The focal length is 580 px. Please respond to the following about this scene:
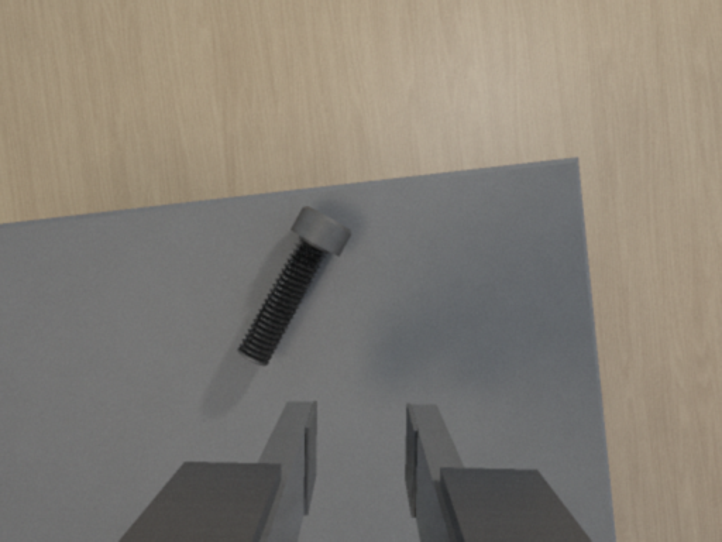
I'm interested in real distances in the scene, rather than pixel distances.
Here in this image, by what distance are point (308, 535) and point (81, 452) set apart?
0.085m

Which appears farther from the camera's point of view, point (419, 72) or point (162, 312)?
point (419, 72)

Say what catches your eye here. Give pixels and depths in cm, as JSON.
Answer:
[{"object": "bolt", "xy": [292, 282], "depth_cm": 19.0}]

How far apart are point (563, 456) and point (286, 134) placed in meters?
0.921

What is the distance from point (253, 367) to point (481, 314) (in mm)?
82

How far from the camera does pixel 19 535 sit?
206mm

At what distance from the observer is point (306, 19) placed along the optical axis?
3.413 ft

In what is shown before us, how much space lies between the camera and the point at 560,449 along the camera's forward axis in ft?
0.676

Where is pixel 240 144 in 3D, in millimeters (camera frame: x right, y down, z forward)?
(-218, -228, 1049)

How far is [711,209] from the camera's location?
3.483ft

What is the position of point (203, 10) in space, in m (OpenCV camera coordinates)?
(-0.281, -0.465, 1.038)

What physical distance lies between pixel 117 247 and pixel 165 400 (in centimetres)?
5.6

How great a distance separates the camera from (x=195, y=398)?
0.670 ft

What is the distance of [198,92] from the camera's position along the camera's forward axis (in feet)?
3.425

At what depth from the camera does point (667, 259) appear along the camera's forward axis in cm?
106.5

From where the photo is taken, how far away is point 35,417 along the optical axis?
0.669 ft

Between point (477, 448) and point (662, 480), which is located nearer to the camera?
point (477, 448)
